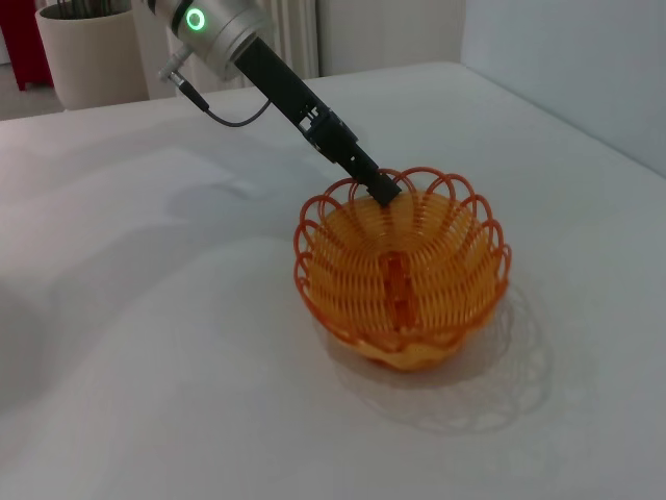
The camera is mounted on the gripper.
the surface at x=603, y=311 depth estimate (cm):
38.6
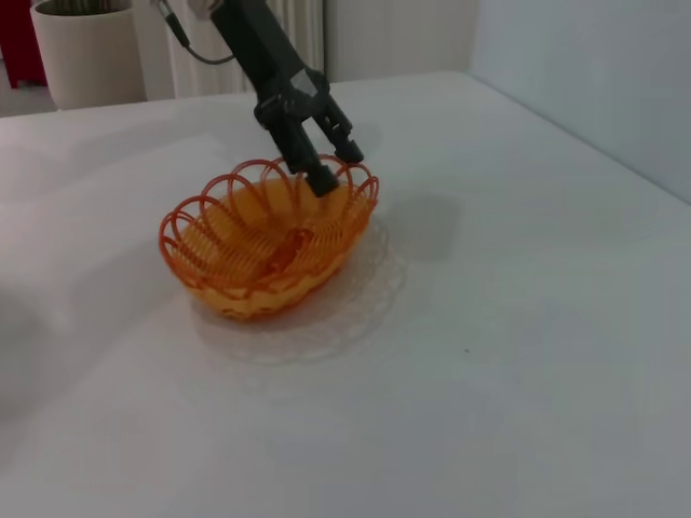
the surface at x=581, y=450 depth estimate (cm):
31.4
